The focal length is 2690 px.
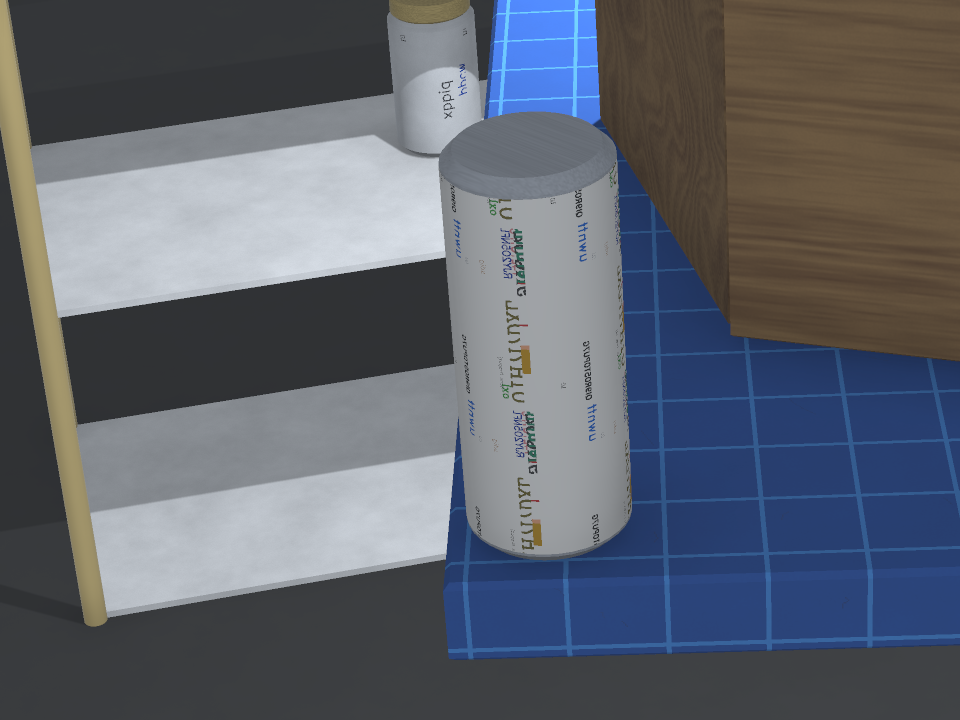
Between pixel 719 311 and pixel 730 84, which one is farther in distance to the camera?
pixel 719 311

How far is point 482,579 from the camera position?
2.748ft

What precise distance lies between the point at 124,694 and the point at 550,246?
128.1cm

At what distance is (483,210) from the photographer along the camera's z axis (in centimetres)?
78.2

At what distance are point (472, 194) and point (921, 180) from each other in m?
0.19

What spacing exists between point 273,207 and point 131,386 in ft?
1.25

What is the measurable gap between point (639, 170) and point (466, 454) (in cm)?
25.8

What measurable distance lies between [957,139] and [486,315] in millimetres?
187

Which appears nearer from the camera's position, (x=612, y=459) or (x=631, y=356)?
(x=612, y=459)

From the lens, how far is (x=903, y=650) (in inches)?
78.19

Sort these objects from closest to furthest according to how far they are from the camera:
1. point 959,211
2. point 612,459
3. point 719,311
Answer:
point 612,459, point 959,211, point 719,311

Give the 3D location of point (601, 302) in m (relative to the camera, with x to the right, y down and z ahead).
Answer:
(0.036, -0.017, 0.803)

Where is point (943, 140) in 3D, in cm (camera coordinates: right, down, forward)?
(15.3, -7.2, 88.8)

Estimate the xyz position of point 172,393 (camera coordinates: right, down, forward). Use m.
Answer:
(-0.272, 0.030, 2.378)

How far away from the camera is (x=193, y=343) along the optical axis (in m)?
2.45

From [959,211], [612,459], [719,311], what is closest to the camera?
[612,459]

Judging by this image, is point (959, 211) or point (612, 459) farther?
point (959, 211)

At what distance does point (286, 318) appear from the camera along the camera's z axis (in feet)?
8.14

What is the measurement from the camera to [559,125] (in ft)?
2.64

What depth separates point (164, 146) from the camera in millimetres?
2180

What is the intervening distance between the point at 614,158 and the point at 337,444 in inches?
58.96

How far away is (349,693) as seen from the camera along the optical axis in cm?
198.4

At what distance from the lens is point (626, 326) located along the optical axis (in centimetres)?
96.9
